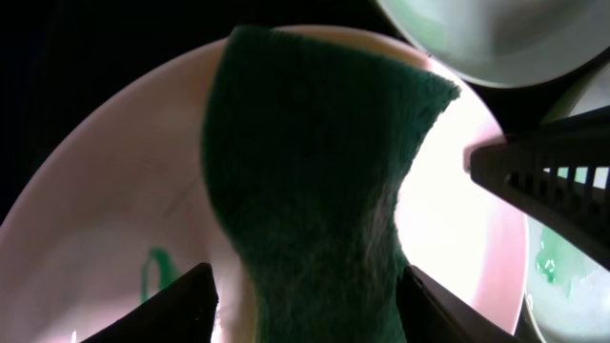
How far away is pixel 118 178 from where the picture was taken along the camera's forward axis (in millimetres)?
82

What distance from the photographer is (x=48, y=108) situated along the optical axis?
0.273 ft

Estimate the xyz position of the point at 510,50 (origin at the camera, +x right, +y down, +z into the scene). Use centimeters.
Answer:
(8.8, -5.3, 13.2)

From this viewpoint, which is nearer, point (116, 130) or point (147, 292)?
point (116, 130)

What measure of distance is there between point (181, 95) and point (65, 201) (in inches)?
1.50

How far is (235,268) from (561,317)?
18.7 cm

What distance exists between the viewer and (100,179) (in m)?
0.079

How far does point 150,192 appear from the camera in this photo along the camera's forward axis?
90 millimetres

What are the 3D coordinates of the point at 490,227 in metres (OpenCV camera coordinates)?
(0.081, 0.025, 0.137)

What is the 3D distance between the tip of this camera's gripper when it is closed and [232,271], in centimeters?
2.6

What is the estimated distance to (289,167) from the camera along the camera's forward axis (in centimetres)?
7.8

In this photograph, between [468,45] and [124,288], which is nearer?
[124,288]

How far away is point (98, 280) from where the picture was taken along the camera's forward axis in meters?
0.090

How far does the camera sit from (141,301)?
0.097 m

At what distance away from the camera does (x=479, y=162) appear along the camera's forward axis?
12.3cm

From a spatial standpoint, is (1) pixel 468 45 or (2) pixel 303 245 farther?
(1) pixel 468 45

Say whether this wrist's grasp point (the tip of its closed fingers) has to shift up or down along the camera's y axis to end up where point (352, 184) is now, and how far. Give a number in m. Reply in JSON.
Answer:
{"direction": "up", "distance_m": 0.030}

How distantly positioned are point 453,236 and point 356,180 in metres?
0.082

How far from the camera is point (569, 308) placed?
0.572 feet

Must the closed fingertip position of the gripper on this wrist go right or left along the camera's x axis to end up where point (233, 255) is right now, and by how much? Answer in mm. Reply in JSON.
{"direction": "left", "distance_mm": 24}

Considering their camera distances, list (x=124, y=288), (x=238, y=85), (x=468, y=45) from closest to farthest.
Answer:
(x=238, y=85) → (x=124, y=288) → (x=468, y=45)

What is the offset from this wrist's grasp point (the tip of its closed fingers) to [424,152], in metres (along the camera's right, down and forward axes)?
(0.048, -0.041, 0.030)

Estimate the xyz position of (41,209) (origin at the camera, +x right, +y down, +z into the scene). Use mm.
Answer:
(-62, 9, 71)

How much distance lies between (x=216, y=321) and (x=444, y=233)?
0.100m

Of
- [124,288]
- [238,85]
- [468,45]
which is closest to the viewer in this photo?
[238,85]

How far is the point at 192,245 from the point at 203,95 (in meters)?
0.049

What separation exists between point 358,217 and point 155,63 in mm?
74
